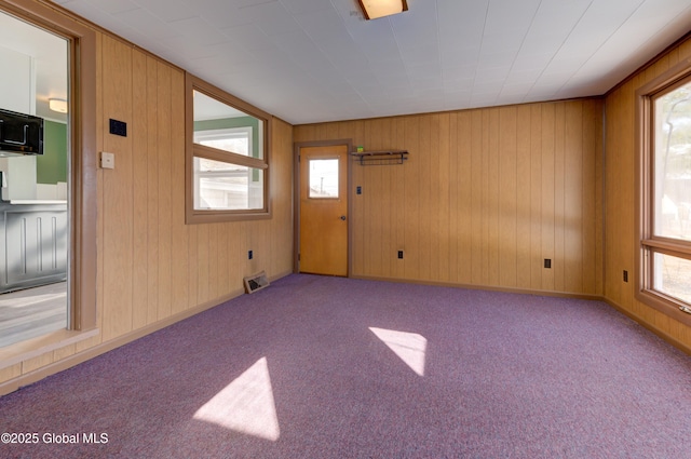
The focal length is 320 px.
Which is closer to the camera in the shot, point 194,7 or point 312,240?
point 194,7

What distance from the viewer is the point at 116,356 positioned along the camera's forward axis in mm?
2279

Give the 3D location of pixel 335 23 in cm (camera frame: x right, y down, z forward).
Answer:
(-7, -146, 225)

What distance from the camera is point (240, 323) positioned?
2.94 m

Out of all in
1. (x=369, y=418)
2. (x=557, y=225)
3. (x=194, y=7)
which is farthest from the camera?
(x=557, y=225)

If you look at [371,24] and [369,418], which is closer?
[369,418]

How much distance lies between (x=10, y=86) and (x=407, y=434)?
4702 millimetres

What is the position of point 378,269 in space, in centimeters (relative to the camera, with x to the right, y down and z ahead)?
(49, 59, 471)

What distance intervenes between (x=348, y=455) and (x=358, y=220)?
142 inches

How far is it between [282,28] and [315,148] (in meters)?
2.69

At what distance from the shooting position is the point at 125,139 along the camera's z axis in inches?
98.9

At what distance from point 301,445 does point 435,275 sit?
3.35 meters

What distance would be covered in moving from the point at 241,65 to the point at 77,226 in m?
1.88

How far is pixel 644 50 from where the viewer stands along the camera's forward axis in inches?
102

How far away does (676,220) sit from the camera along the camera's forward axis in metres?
2.59

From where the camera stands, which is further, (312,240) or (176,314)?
(312,240)

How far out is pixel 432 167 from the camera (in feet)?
14.4

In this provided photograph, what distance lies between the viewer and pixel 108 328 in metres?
2.39

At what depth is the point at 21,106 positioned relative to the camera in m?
3.28

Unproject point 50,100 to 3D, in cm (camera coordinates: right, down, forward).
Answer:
(-414, -180, 446)

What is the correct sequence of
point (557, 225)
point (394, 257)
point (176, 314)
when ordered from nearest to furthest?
point (176, 314) → point (557, 225) → point (394, 257)

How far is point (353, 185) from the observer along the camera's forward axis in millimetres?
4781

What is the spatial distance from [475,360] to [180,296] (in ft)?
8.69
